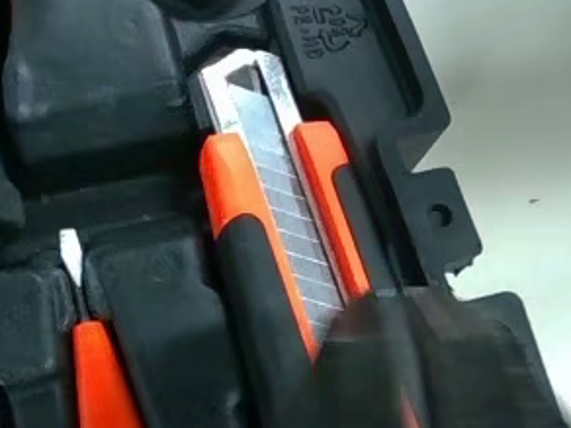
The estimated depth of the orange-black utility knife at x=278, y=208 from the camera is 6.1 inches.
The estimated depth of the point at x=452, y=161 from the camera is 7.5 inches.
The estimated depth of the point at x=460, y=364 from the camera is 2.8 inches.
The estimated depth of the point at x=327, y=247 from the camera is 6.0 inches.
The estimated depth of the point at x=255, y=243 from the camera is 5.8 inches.
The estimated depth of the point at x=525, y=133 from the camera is 7.7 inches.
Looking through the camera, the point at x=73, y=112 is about 6.3 inches away.
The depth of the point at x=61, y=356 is 5.6 inches.
